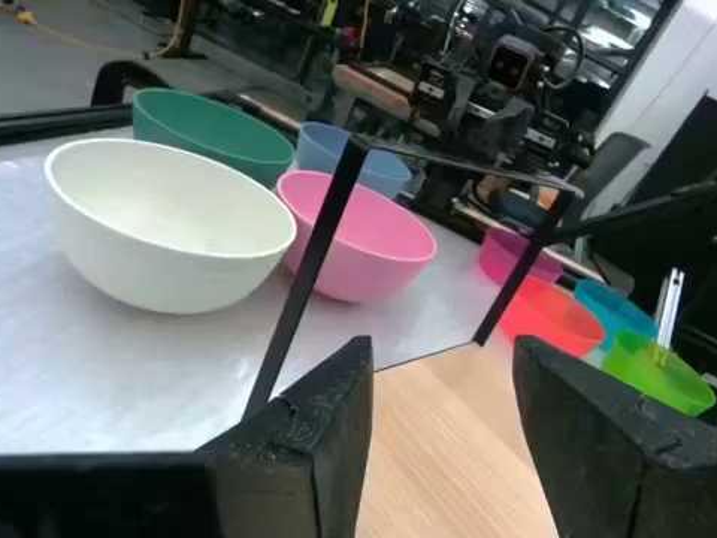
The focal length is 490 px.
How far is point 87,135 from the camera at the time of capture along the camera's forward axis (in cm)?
52.2

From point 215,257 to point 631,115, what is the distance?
4889 millimetres

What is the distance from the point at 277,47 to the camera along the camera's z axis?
4498mm

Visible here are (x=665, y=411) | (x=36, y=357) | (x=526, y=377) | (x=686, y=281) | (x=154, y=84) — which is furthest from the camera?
(x=686, y=281)

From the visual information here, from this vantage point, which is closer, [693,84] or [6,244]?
[6,244]

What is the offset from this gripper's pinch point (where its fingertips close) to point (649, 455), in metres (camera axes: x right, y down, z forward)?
(0.016, 0.002, -0.053)

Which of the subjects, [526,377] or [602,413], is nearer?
[602,413]

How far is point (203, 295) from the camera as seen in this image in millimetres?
307

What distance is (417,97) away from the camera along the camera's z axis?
0.586 meters

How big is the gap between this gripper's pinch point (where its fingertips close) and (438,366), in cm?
21.8

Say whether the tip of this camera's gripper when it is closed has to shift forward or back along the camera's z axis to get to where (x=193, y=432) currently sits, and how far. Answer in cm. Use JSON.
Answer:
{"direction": "forward", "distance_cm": 15.7}

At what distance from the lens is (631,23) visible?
13.155 feet

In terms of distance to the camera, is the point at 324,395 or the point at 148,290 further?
the point at 148,290

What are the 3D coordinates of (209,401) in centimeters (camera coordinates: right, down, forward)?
(-8.5, 7.7, 28.7)

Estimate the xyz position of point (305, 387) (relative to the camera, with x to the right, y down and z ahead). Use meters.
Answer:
(-0.008, 0.019, 0.079)

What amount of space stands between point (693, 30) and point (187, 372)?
199.07 inches

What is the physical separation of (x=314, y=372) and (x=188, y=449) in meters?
0.203

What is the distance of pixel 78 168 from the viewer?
33.1 centimetres

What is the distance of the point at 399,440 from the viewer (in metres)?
0.246

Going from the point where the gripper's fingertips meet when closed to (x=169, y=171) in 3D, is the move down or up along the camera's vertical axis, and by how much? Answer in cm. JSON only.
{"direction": "up", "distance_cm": 9.5}

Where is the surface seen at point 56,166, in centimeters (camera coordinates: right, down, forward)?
(-18.1, -6.1, 30.6)

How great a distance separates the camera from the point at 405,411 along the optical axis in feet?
0.878

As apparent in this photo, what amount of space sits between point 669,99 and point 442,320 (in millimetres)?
4739

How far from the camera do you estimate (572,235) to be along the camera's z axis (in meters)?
0.710

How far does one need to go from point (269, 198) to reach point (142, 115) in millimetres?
148

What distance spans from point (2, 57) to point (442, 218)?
2842 millimetres

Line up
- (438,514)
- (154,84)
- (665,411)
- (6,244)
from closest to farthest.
(665,411) → (438,514) → (6,244) → (154,84)
